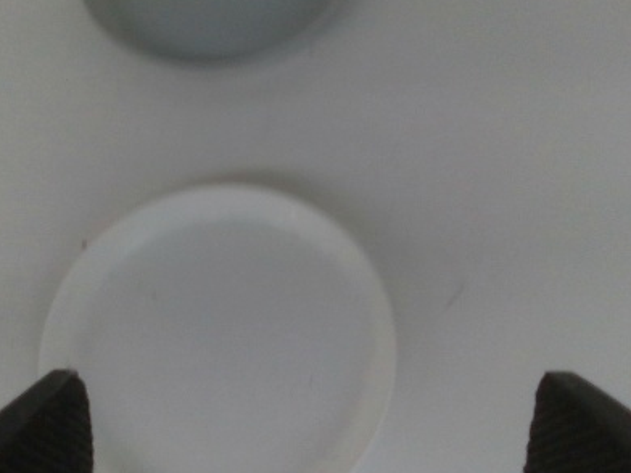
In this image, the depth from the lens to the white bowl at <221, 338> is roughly 39.5 cm.
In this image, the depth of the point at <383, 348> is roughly 38.6 cm.
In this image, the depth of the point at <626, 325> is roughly 38.8 cm.
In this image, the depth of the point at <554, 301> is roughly 39.3 cm.
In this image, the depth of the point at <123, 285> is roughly 41.2 cm.
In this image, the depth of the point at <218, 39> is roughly 46.5 cm.
